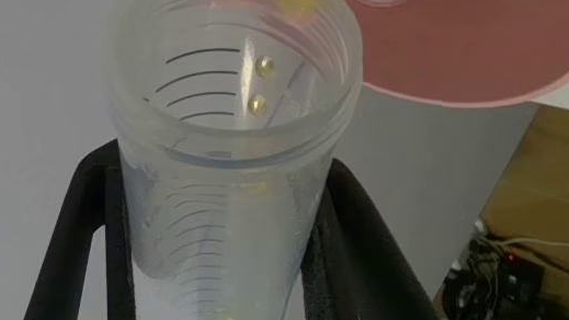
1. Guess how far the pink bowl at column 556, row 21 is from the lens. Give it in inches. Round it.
Estimated at 10 in.
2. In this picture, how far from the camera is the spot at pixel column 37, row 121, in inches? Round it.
12 in or so.
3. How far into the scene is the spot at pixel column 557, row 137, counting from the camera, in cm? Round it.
Close to 191 cm.
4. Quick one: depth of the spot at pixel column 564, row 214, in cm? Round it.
The spot at pixel column 564, row 214 sits about 220 cm away.
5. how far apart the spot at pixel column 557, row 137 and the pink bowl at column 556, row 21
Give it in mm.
Looks like 1761 mm.
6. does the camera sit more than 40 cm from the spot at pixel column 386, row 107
Yes
